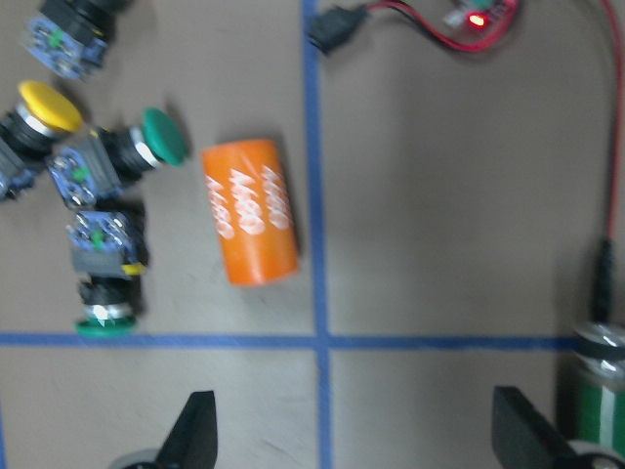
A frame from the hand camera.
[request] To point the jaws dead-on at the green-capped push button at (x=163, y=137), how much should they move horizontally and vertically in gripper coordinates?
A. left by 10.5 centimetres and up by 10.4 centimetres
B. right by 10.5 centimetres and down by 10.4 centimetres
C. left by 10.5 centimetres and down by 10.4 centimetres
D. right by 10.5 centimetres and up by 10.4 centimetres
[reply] A
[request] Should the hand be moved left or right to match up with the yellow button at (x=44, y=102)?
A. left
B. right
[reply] A
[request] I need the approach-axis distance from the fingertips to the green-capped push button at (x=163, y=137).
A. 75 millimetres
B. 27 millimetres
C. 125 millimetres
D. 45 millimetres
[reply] C
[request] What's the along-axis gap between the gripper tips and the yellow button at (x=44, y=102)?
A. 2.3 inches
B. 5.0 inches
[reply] B
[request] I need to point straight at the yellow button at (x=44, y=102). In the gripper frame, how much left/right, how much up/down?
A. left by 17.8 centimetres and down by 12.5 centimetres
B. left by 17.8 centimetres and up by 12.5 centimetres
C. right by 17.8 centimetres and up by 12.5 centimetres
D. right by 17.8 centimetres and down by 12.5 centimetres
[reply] B
